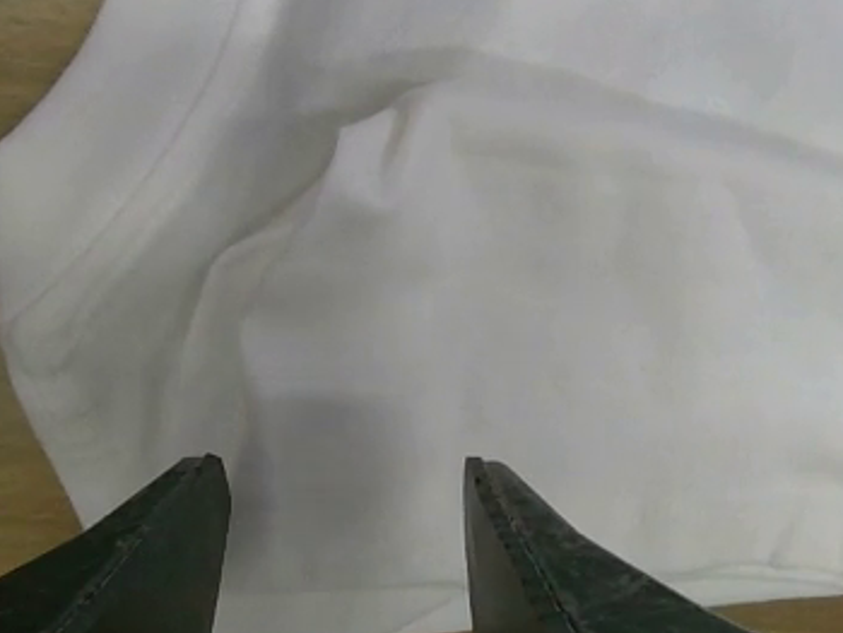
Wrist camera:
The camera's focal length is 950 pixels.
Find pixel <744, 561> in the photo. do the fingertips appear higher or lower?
In the photo, the fingertips appear higher than pixel <744, 561>.

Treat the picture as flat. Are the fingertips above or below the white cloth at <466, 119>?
The fingertips appear below the white cloth at <466, 119> in the picture.

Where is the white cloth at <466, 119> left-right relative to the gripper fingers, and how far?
2.1 centimeters right or so.

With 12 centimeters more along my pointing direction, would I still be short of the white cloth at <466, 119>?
Nope

